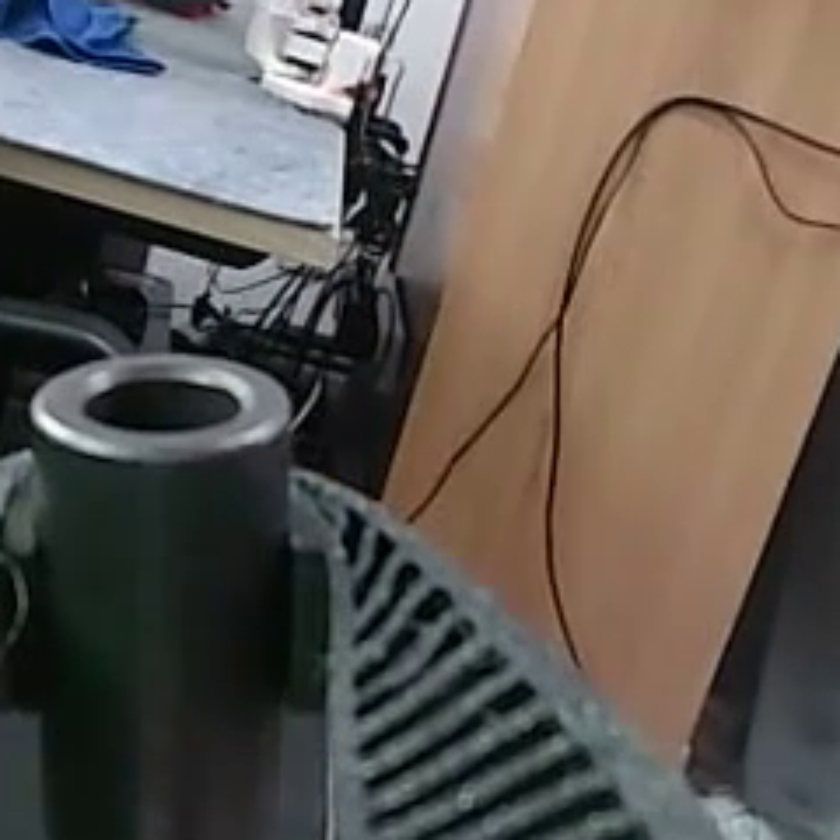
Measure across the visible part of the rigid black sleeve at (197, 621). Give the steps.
Real size ≈ 2.0 cm
Opposite edges: (29, 621), (292, 621)
Apparent size = 292 − 29 = 263 px
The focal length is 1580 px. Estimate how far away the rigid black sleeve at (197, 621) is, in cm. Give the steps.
Distance from the camera = focal length × real size / apparent size = 1580 × 2.0 / 263 = 12.0 cm
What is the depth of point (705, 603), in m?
1.135
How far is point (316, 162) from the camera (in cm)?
103.8
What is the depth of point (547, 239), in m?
1.079
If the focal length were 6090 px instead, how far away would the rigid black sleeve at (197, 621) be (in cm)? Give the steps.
Distance from the camera = focal length × real size / apparent size = 6090 × 2.0 / 263 = 46.3 cm
